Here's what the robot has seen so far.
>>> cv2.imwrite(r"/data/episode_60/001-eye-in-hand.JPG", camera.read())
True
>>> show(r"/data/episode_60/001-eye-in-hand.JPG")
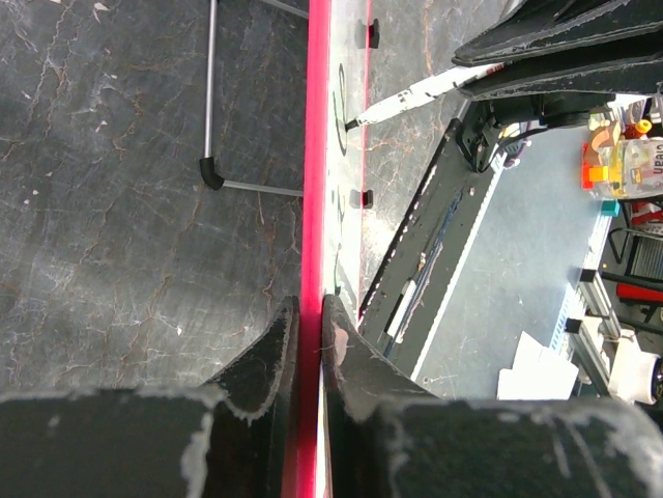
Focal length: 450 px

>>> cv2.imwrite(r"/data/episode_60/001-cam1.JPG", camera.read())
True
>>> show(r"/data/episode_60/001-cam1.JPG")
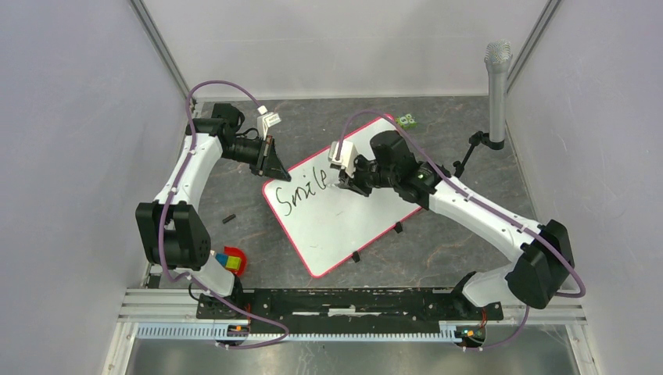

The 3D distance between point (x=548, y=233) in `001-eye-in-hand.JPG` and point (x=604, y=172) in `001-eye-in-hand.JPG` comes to twenty-two centimetres.
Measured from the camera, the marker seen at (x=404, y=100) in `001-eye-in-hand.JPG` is twenty centimetres away.
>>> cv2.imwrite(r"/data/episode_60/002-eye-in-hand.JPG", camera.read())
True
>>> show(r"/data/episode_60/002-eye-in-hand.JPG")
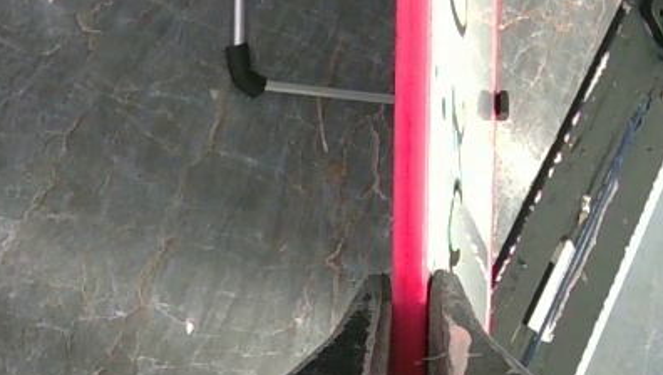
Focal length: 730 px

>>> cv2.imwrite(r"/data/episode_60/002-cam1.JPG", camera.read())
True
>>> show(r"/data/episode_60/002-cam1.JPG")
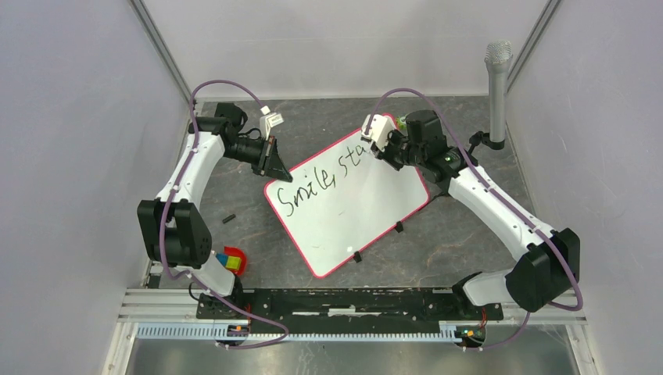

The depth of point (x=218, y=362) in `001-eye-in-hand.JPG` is thirty-five centimetres.
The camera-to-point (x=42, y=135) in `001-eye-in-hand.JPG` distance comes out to twenty-six centimetres.
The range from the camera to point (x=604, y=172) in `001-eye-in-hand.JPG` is eighty-eight centimetres.
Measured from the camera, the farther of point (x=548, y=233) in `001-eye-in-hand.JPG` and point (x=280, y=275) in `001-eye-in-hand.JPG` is point (x=548, y=233) in `001-eye-in-hand.JPG`.
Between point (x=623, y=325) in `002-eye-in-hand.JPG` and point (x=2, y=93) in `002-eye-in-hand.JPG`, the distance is forty-six centimetres.
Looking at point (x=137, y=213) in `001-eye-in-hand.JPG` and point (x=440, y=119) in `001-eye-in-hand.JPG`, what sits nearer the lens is point (x=137, y=213) in `001-eye-in-hand.JPG`.
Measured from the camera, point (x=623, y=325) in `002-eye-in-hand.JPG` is fifty-four centimetres away.
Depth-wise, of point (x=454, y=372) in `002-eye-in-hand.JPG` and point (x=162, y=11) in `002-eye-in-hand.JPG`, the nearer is point (x=454, y=372) in `002-eye-in-hand.JPG`.
